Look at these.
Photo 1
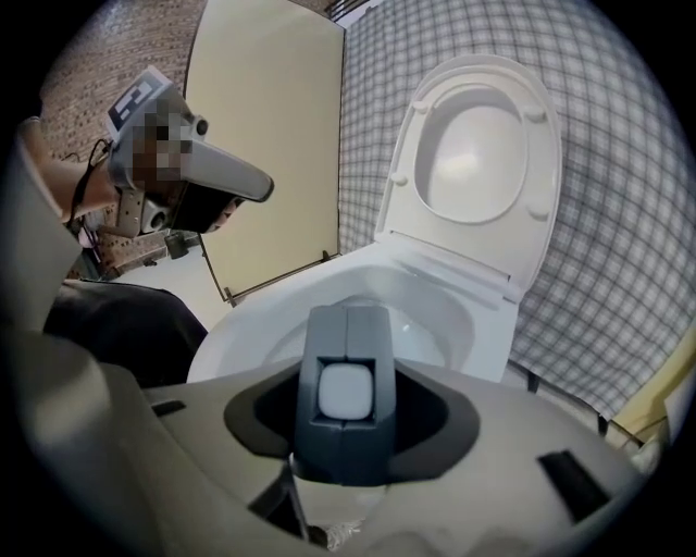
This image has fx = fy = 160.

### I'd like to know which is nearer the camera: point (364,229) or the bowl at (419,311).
the bowl at (419,311)

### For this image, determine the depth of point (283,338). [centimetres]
about 25.5 centimeters

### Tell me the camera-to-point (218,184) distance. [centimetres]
about 9.2 centimeters

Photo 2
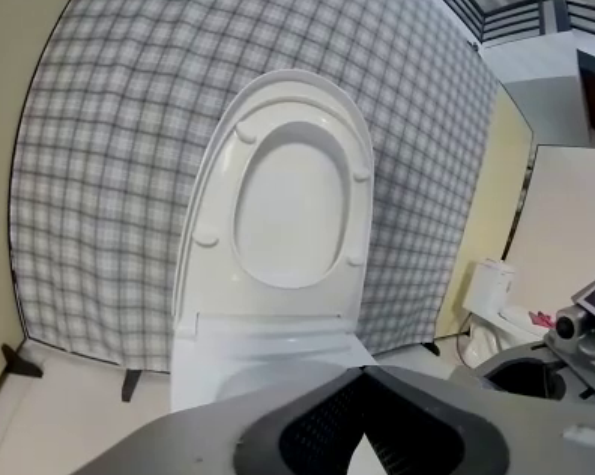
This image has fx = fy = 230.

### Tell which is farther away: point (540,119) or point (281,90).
point (540,119)

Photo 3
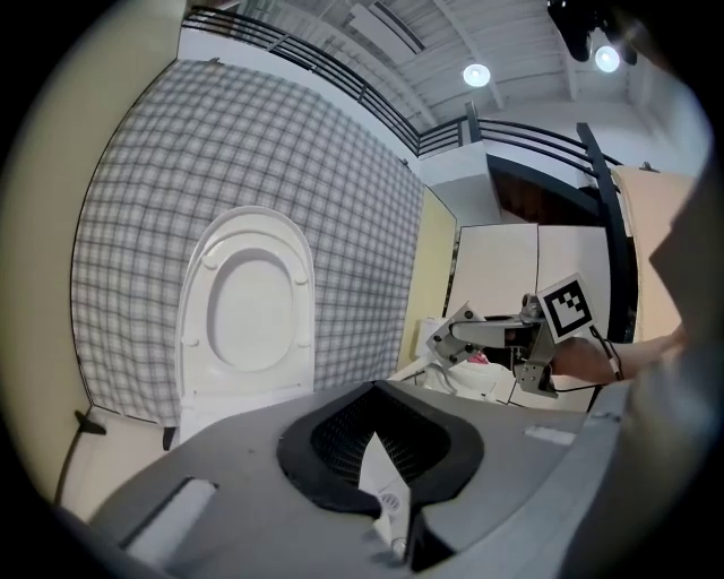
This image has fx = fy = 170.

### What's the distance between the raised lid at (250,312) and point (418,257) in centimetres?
about 118.2 centimeters

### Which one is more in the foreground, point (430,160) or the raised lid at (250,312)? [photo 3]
the raised lid at (250,312)

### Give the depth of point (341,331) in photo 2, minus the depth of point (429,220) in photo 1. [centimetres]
13.1 centimeters

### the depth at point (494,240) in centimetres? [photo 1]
about 25.2 centimeters

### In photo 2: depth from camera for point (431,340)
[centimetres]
about 113.6 centimeters

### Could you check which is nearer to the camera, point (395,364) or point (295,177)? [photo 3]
point (295,177)

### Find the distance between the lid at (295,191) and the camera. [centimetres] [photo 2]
about 47.6 centimeters

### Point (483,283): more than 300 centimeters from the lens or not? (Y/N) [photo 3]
N

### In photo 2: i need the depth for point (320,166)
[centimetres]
about 48.9 centimeters

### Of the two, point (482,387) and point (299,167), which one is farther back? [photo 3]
point (482,387)

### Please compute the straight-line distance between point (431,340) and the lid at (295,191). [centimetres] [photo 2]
about 126.9 centimeters

